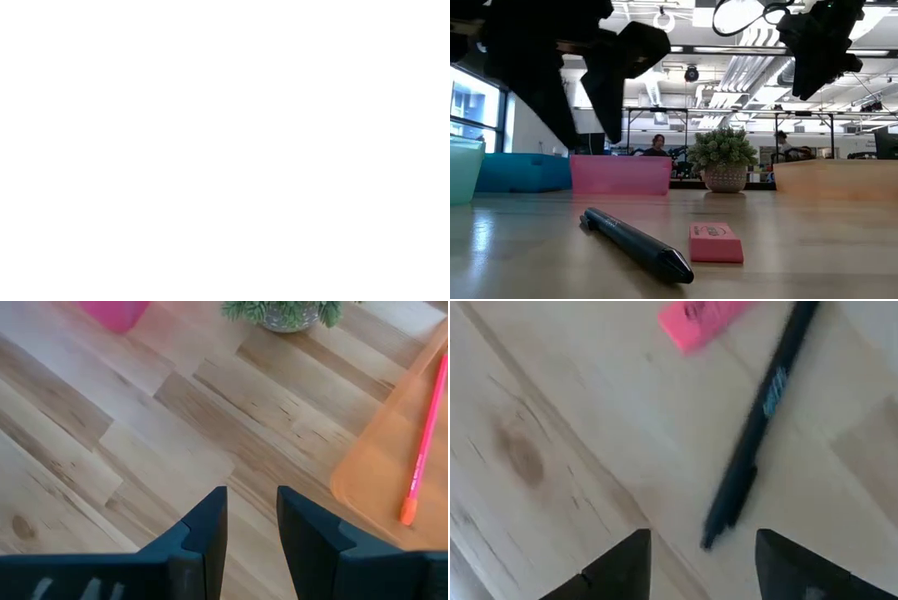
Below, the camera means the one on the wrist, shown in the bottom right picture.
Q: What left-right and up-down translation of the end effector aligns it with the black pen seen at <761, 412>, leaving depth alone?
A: 2.5 cm right, 3.4 cm up.
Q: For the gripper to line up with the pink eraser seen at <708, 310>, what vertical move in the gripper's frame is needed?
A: 7.5 cm up.
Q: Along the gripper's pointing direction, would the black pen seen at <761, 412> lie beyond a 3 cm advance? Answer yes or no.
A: Yes.
